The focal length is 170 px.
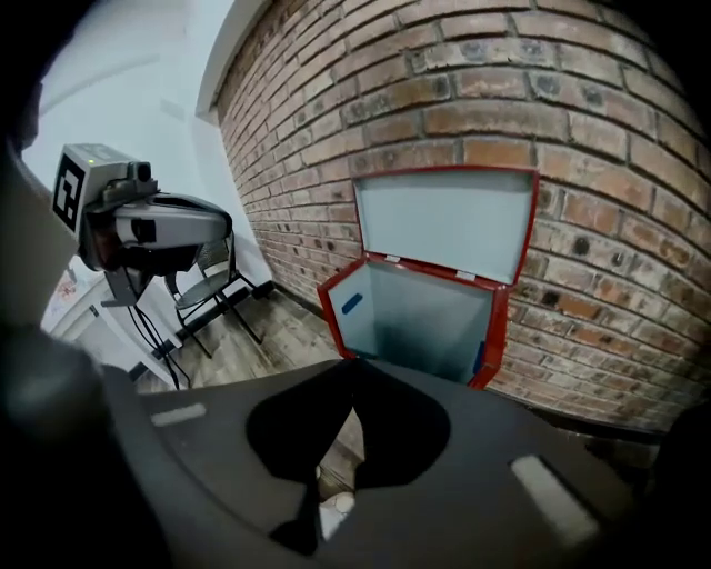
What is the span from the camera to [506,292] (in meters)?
0.24

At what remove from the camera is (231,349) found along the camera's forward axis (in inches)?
34.54

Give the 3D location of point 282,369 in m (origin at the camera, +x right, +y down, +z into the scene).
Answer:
(-0.361, 0.458, 0.741)

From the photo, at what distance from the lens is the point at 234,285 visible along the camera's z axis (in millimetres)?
1238

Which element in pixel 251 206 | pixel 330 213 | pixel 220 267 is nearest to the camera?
pixel 330 213

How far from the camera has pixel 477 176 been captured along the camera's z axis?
0.22 m

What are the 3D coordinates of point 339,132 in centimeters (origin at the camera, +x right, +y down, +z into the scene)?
(-3.8, -35.3, 33.2)

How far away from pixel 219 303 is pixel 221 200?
0.81 m

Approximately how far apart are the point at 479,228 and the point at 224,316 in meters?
1.64

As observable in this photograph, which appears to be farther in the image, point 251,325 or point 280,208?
point 251,325

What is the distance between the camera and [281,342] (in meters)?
0.89

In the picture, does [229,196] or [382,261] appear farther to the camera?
[229,196]

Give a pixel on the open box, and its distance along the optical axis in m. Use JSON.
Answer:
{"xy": [428, 317], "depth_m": 0.421}

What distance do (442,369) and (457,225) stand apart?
46.2 cm

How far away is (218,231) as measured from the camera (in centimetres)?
11.8

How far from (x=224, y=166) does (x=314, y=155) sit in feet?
3.13

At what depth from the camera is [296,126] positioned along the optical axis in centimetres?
38.7

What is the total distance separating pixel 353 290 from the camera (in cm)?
44.9
